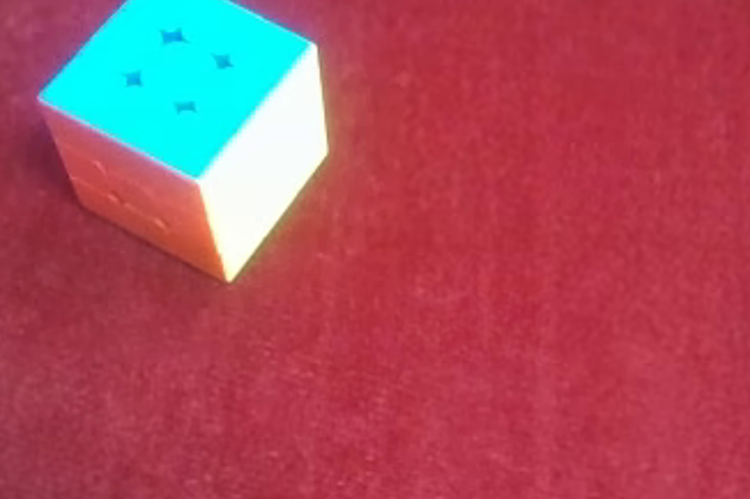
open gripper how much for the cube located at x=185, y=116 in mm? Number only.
78
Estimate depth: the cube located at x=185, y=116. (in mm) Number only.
380
